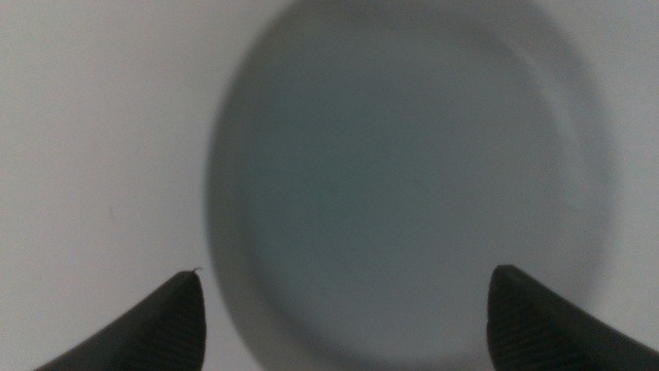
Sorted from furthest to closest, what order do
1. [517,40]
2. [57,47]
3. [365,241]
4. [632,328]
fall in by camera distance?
[632,328] > [517,40] > [365,241] > [57,47]

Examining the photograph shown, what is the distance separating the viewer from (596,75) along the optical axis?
9.78 inches

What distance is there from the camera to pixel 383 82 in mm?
204

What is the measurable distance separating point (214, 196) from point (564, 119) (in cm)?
17.8

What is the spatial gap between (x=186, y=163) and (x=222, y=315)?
6.4cm

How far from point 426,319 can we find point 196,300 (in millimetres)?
136

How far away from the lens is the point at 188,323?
110mm

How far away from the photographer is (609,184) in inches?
10.10

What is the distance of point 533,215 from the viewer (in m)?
0.237

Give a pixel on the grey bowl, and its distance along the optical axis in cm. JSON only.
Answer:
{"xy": [412, 165], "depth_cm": 21.2}

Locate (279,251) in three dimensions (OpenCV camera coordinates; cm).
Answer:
(-2.1, 2.8, 19.3)

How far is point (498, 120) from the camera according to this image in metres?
0.226

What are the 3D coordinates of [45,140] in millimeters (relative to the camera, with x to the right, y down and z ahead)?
(-101, -16, 167)

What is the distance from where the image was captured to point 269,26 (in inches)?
7.43

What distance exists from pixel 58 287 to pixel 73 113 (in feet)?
0.208

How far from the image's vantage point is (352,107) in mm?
200

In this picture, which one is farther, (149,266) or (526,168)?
(526,168)
